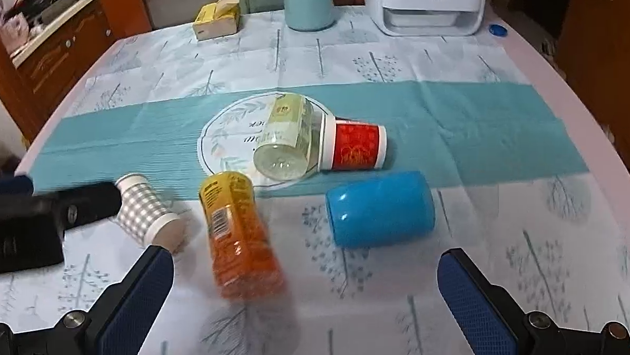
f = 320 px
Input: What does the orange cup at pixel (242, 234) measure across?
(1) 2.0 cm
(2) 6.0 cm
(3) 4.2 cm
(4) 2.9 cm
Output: 2
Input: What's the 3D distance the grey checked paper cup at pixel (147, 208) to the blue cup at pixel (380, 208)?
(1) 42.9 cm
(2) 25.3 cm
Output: 2
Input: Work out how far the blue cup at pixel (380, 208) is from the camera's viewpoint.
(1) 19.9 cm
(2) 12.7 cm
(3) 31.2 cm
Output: 3
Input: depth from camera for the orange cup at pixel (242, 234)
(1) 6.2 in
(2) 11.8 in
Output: 2
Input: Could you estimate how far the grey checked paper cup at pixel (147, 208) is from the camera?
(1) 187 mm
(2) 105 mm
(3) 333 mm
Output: 3
